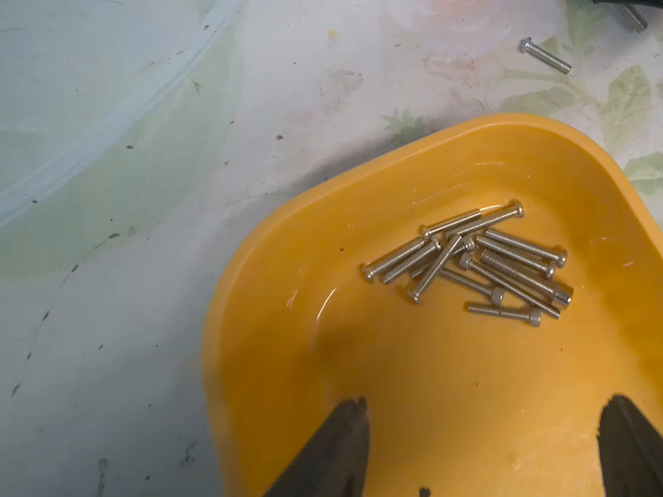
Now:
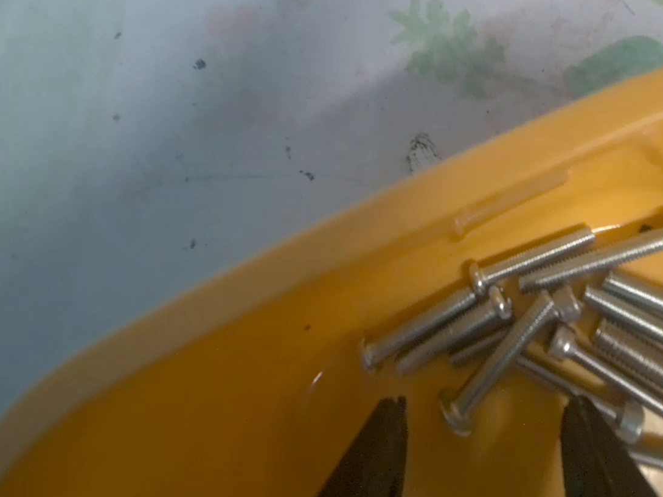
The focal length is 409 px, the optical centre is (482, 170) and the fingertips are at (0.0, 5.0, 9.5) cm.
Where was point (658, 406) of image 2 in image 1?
[510, 287]
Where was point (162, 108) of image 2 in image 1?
[254, 158]
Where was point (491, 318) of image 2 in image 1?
[432, 251]
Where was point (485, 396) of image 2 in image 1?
[428, 289]
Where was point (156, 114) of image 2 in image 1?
[250, 161]
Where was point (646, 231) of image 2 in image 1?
[504, 209]
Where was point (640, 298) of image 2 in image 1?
[502, 240]
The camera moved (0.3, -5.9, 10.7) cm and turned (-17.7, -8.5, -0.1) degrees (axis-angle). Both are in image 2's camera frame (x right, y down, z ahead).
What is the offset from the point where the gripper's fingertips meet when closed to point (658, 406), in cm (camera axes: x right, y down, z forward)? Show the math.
Match in image 1: (510, 287)
Lens distortion: small
With the camera's turn undone = (510, 287) rotated by (17.7, 8.5, 0.1) degrees = (570, 159)
Parallax in y = 159 − 406 = -247 px
Pixels from centre = 159 − 170 = -11 px
Depth = (focal length × move down − pixels from centre × move ahead) ÷ parallax = (409 × (-5.9) − (-11) × 10.7) ÷ (-247) = (-2413.1 − (-117.7)) ÷ (-247) = -2295.4 ÷ (-247) = 9.3 cm
Right of the camera ≈ 4.0 cm
Down from the camera ≈ 5.0 cm
From the fingertips = (right, down, depth) − fingertips = (4.0, 5.0, 9.3) − (0.0, 5.0, 9.5) = (4.0, 0.0, -0.2) cm
Between the fingers? maybe
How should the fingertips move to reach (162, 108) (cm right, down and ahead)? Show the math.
Match in image 1: (254, 158)
Lens distortion: small
With the camera's turn undone = (254, 158) rotated by (17.7, 8.5, 0.1) degrees = (318, 31)
Parallax in x = 318 − 162 = 156 px
Pixels from centre = 318 − 482 = -164 px
Depth = (focal length × move right − pixels from centre × move ahead) ÷ parallax = (409 × 0.3 − (-164) × 10.7) ÷ 156 = (122.7 − (-1754.8)) ÷ 156 = 1877.5 ÷ 156 = 12.0 cm
Right of the camera = (x − centre x) × depth ÷ focal length = (162 − 482) × 12.0 ÷ 409 = -9.4 cm
Down from the camera = (y − centre y) × depth ÷ focal length = (108 − 170) × 12.0 ÷ 409 = -1.8 cm
From the fingertips = (right, down, depth) − fingertips = (-9.4, -1.8, 12.0) − (0.0, 5.0, 9.5) = (-9.4, -6.8, 2.5) cm
Between the fingers? no
